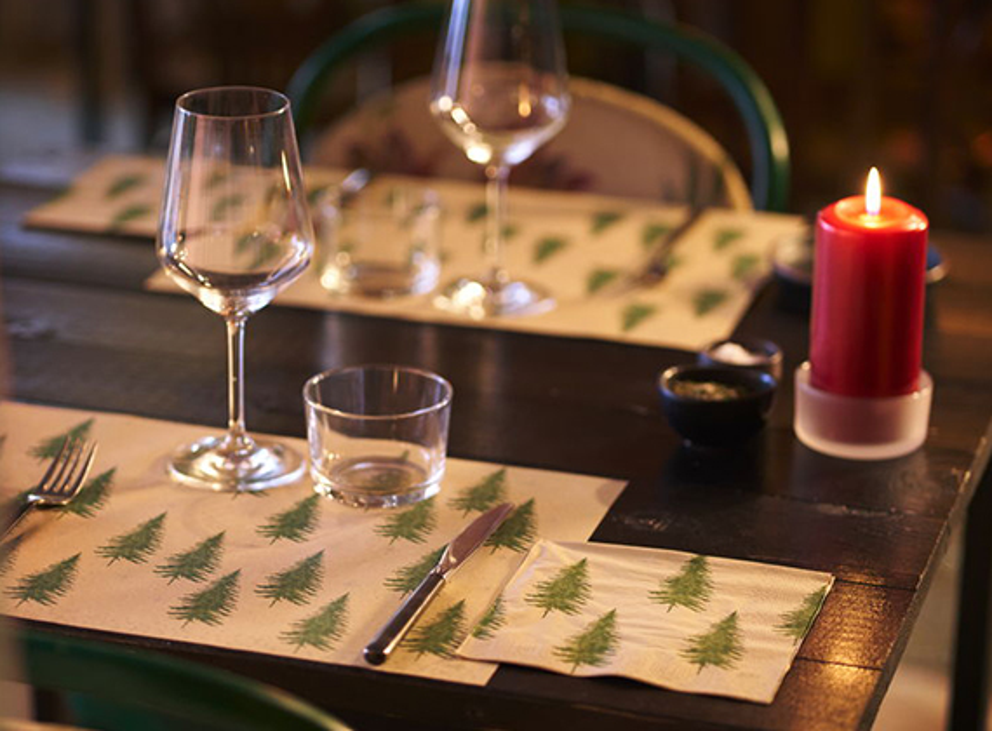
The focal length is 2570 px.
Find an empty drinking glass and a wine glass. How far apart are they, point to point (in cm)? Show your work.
Empty drinking glass: pixel (376, 434), depth ≈ 144.6 cm
Wine glass: pixel (234, 251), depth ≈ 143.1 cm
Difference across the image ≈ 12.9 cm
Depth difference = 144.6 - 143.1 = 1.5 cm
Distance = sqrt(difference across the image^2 + depth difference^2) = sqrt(12.9^2 + 1.5^2) = 13.0 cm
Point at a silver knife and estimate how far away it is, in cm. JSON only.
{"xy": [435, 582], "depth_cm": 133.0}
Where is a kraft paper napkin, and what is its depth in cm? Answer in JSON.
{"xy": [653, 618], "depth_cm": 130.6}
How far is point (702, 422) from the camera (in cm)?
149.7
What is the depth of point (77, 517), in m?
1.413
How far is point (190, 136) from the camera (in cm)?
138.3
